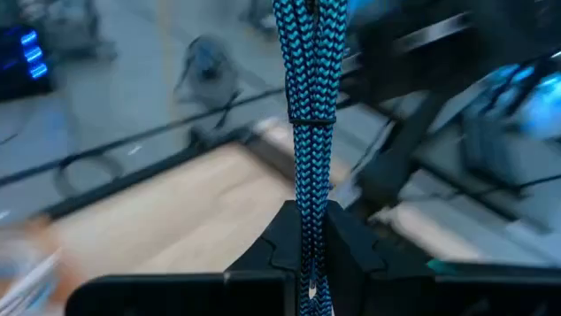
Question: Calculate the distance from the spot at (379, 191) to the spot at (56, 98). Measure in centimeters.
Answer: About 244.8 cm.

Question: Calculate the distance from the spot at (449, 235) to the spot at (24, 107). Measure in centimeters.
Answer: About 253.9 cm.

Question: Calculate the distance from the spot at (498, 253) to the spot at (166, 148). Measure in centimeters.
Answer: About 185.7 cm.

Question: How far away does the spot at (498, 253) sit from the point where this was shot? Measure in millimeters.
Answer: About 639 mm.

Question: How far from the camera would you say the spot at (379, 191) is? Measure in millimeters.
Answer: About 540 mm.

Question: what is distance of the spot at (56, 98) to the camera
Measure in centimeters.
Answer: About 208.8 cm.

